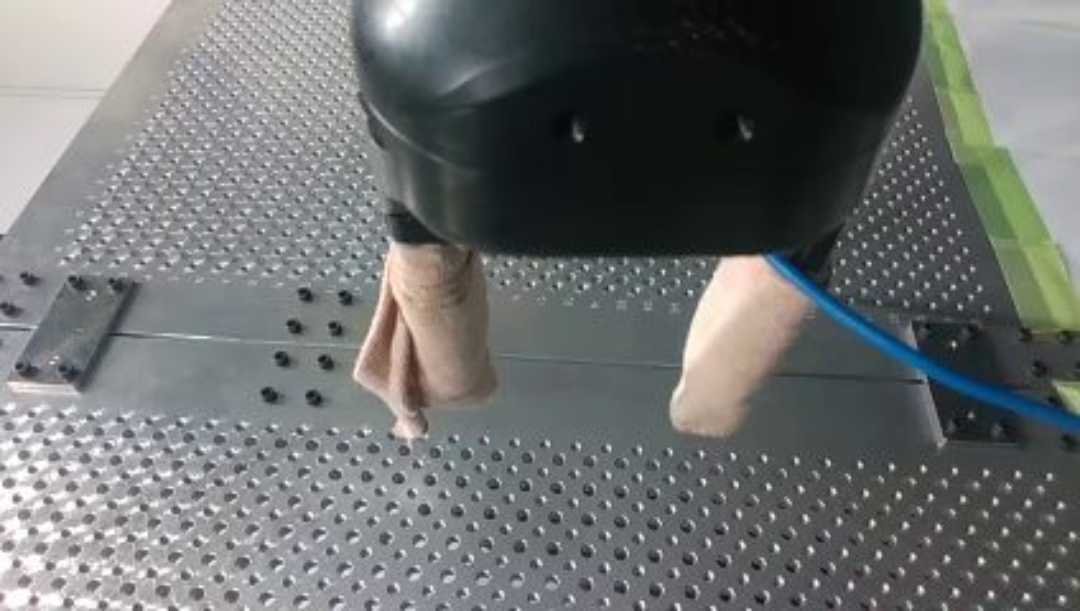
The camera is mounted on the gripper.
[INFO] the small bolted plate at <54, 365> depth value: 0.53m
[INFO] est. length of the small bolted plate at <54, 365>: 0.10m
